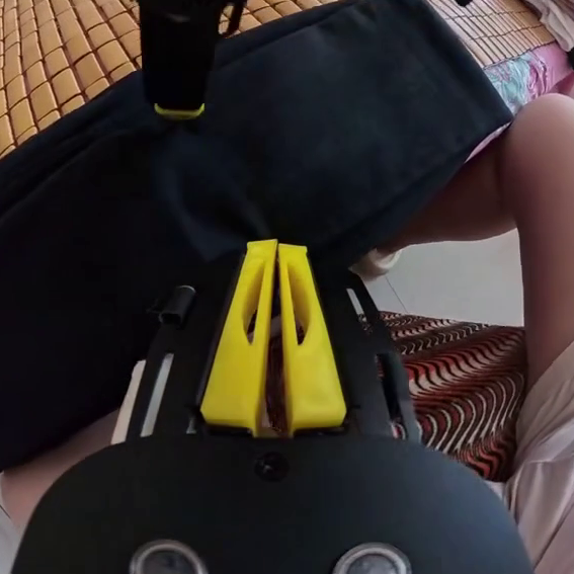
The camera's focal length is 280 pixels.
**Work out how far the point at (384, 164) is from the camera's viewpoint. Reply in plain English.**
Maybe 17.7 centimeters.

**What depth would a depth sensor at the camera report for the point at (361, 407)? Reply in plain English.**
The camera is 6.7 centimeters from the point at (361, 407).

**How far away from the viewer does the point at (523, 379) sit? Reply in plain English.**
Depth: 22.7 centimeters.

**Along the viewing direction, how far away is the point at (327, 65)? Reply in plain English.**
That's 16.5 centimeters.

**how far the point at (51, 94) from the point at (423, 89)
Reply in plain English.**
They're about 31.7 centimeters apart.

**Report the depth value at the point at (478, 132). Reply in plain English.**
18.3 centimeters from the camera.

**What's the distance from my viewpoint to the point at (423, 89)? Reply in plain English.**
It's roughly 17.5 centimeters from the lens.

